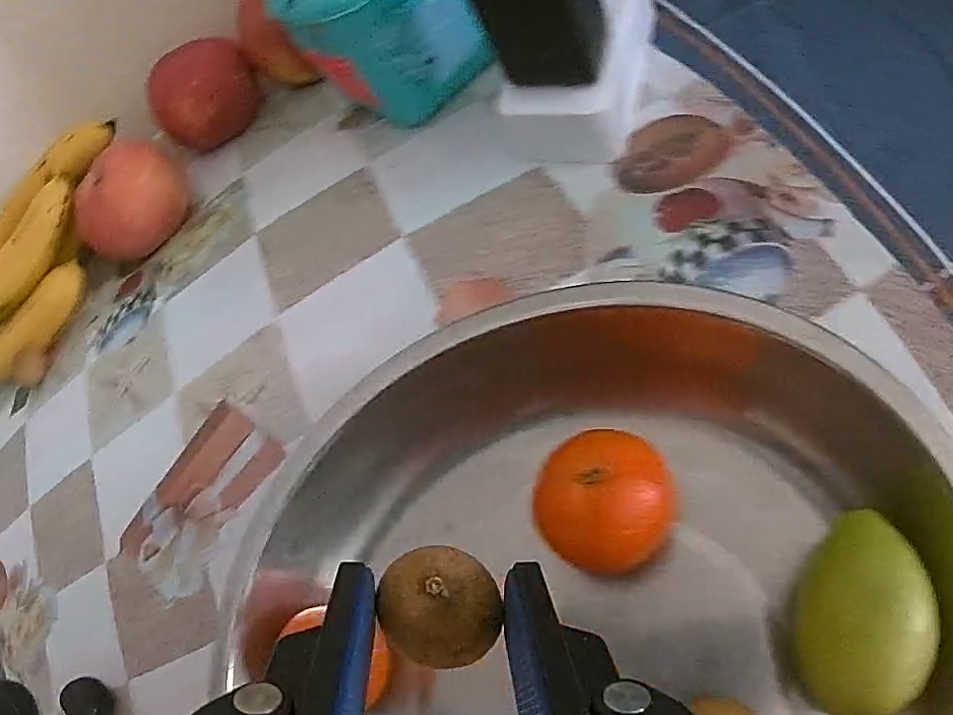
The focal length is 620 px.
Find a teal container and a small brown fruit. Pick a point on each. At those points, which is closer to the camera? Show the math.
Teal container: pixel (375, 4), depth ≈ 21.8 cm
Small brown fruit: pixel (437, 596), depth ≈ 11.5 cm
Compare the depths: 11.5 < 21.8
Closer: small brown fruit
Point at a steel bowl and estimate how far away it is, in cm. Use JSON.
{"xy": [776, 426], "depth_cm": 16.1}
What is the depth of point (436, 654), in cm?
11.5
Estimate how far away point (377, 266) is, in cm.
25.6
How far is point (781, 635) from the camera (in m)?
0.149
